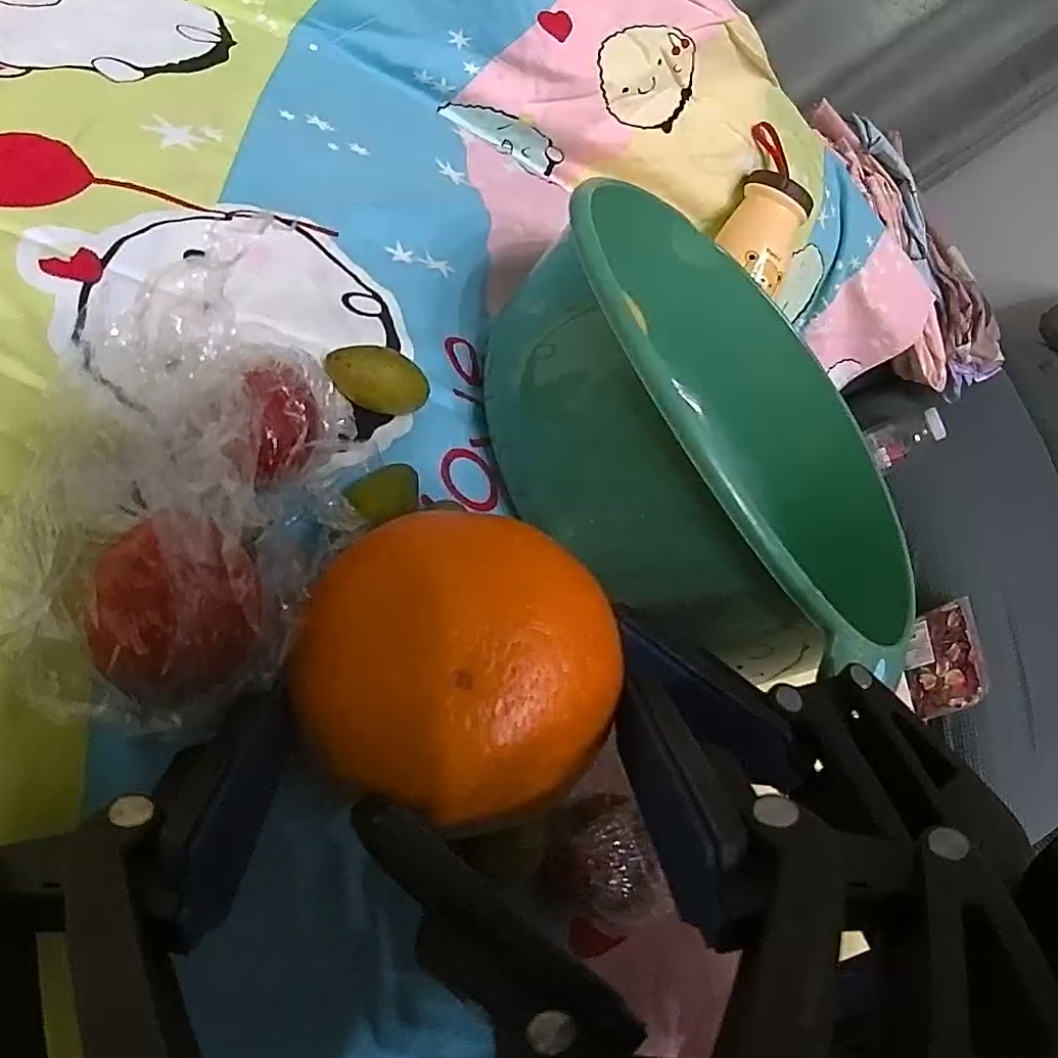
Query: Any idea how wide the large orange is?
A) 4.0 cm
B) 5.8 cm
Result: B)
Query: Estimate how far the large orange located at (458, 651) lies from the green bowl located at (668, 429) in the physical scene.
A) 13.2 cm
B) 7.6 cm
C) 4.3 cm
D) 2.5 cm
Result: B)
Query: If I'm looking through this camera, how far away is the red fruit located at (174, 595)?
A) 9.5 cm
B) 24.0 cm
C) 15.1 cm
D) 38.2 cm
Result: A)
